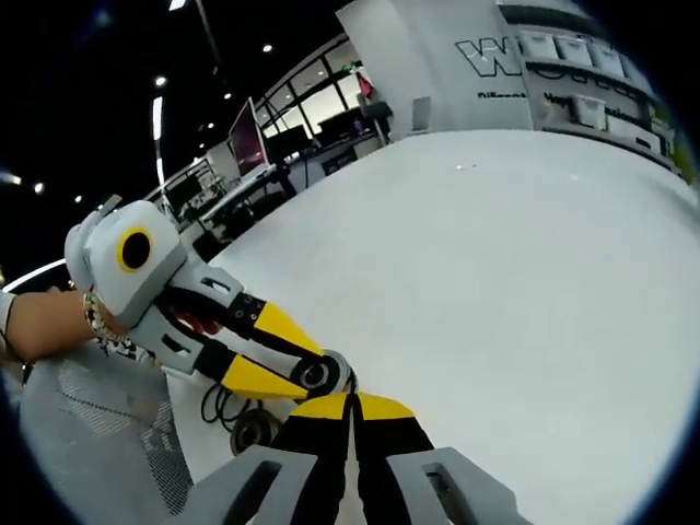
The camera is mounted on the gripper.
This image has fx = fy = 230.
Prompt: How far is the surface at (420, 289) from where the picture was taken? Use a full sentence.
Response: Seen from the camera, the surface at (420, 289) lies at a depth of 18.4 cm.

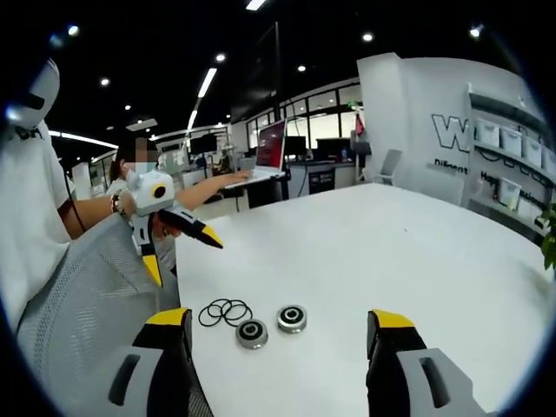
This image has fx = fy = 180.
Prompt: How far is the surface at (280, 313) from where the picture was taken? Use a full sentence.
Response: Seen from the camera, the surface at (280, 313) lies at a depth of 23.4 cm.

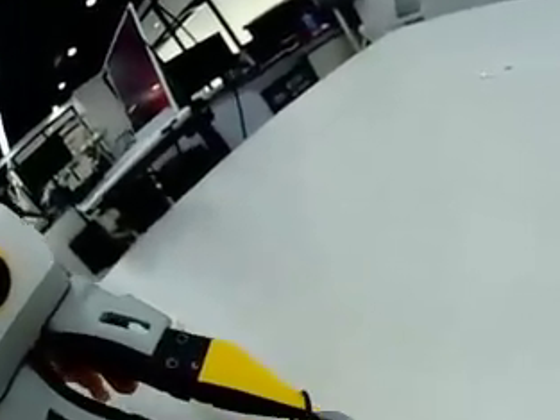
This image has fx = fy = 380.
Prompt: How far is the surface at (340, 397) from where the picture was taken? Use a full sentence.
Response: Seen from the camera, the surface at (340, 397) lies at a depth of 16.2 cm.

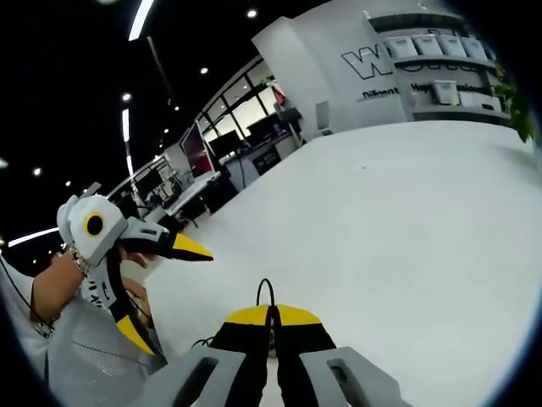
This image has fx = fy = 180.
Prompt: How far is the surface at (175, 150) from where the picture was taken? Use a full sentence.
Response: Seen from the camera, the surface at (175, 150) lies at a depth of 448.3 cm.

